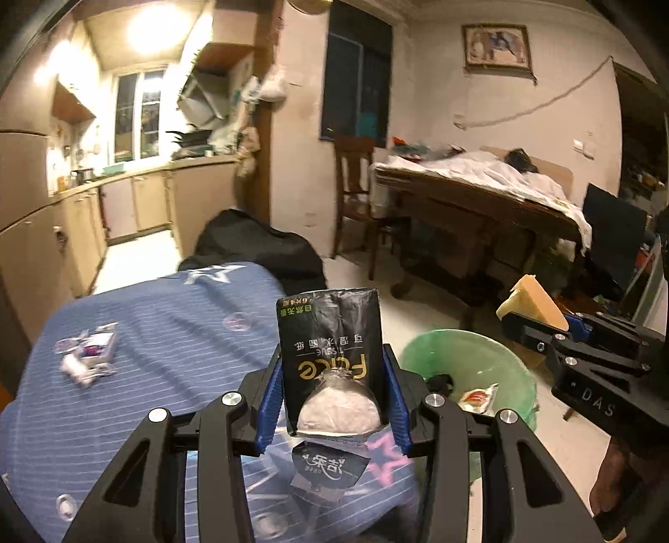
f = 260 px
**Estimate the distance that separates the black tissue pack at x=330, y=334 and the black bag at x=259, y=247. In m, please. Round it.**
Around 1.2 m, point to point.

**i need the depth for the black bag at x=259, y=247
In m, please. Round it.**
It's 1.3 m away.

**Quick check: how far is the green bag at x=468, y=355 from the blue striped cloth at x=167, y=334, in m? Round it.**
roughly 0.5 m

